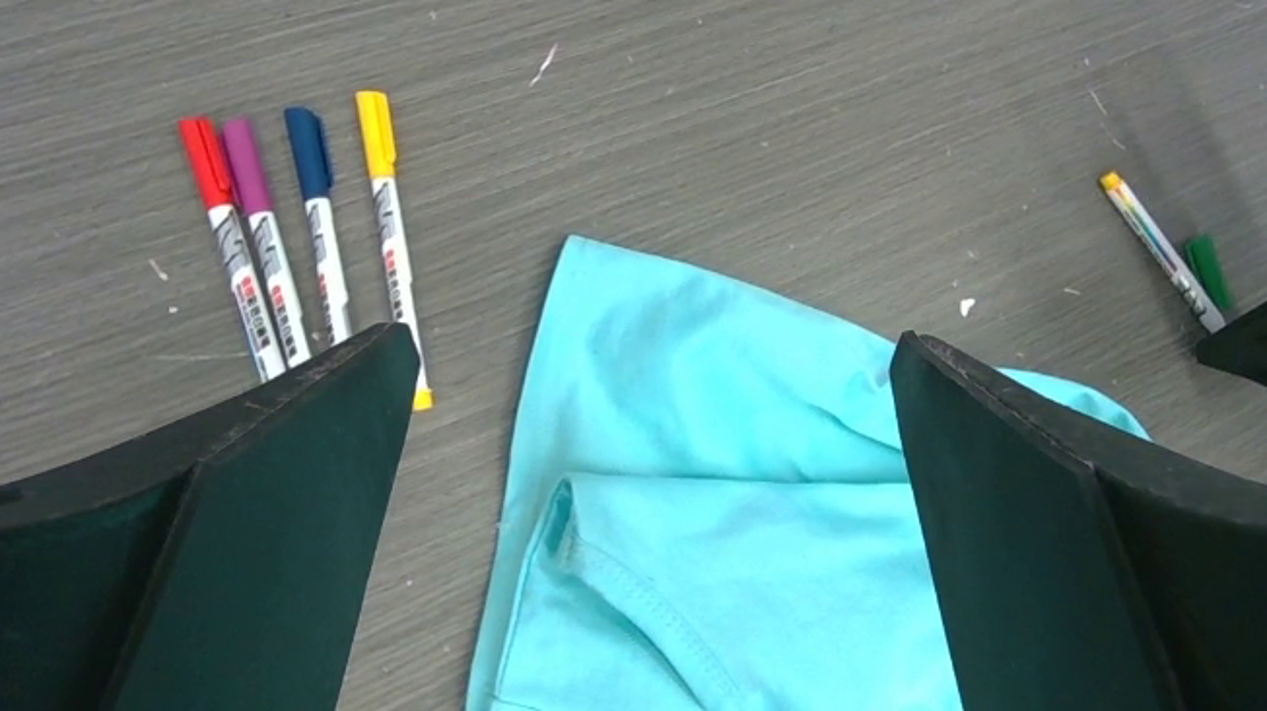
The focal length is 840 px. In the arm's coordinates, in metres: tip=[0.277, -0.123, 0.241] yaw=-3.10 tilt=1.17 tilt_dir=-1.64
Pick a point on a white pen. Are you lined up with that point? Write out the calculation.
White pen: pixel (212, 177)
Spot straight below the gripper: (532, 433)
Gap right in the image ≈ -0.134 m
Gap up in the image ≈ 0.100 m
Image right, in the arm's axes = (cos(yaw), sin(yaw)) = (cos(-3.10), sin(-3.10)) = (-0.999, -0.042)
Image up, in the arm's axes = (-sin(yaw), cos(yaw)) = (0.042, -0.999)
Move = gap right · image right + gap up · image up = -0.134 · (-0.999, -0.042) + 0.100 · (0.042, -0.999) = (0.138, -0.094) m
Goal = tip + move = (0.277, -0.123) + (0.138, -0.094) = (0.415, -0.217) m
Distance to move = √(0.138² + (-0.094)²) = 0.167 m
Lined up (within 0.02 m)? 0.167 ≥ 0.02, so no
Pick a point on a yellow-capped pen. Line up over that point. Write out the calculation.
Yellow-capped pen: pixel (374, 100)
Spot straight below the gripper: (532, 433)
Gap right in the image ≈ -0.074 m
Gap up in the image ≈ 0.140 m
Image right, in the arm's axes = (cos(yaw), sin(yaw)) = (cos(-3.10), sin(-3.10)) = (-0.999, -0.042)
Image up, in the arm's axes = (-sin(yaw), cos(yaw)) = (0.042, -0.999)
Move = gap right · image right + gap up · image up = -0.074 · (-0.999, -0.042) + 0.140 · (0.042, -0.999) = (0.080, -0.137) m
Goal = tip + move = (0.277, -0.123) + (0.080, -0.137) = (0.357, -0.260) m
Distance to move = √(0.080² + (-0.137)²) = 0.159 m
Lined up to begin with (within 0.02 m)? 0.159 ≥ 0.02, so no
